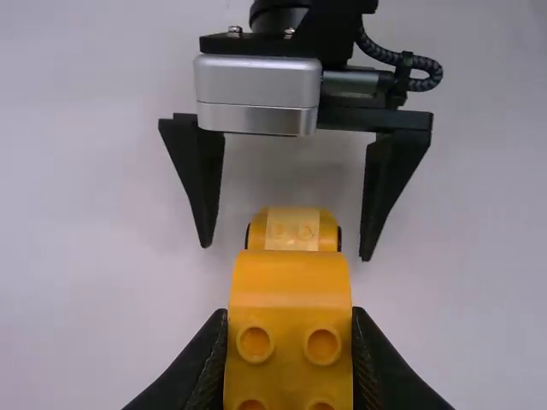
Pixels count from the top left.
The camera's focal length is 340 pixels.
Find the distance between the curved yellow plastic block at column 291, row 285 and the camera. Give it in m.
0.089 m from the camera.
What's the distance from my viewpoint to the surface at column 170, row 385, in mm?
Around 56 mm.
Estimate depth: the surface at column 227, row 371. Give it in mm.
Its depth is about 81 mm.
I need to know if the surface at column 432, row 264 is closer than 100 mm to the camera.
no
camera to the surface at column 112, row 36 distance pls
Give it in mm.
332 mm or so.
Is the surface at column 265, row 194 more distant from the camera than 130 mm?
yes
